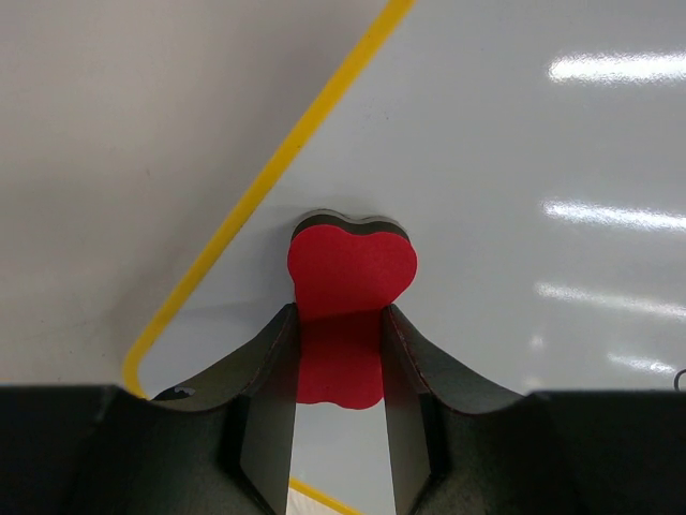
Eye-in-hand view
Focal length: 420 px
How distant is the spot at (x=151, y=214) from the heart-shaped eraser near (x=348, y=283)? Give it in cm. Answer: roughly 11.3 centimetres
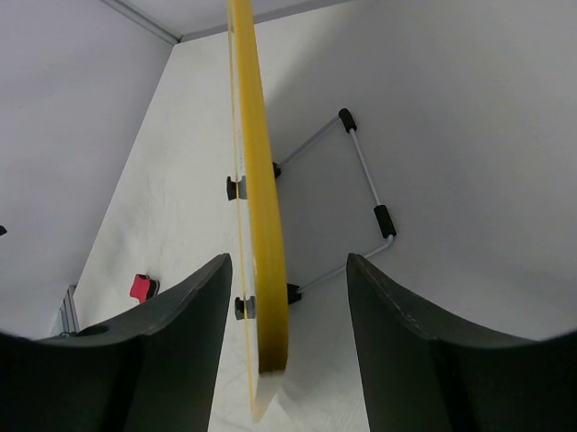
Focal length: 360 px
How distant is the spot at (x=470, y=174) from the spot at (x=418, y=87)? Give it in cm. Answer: roughly 9.5 centimetres
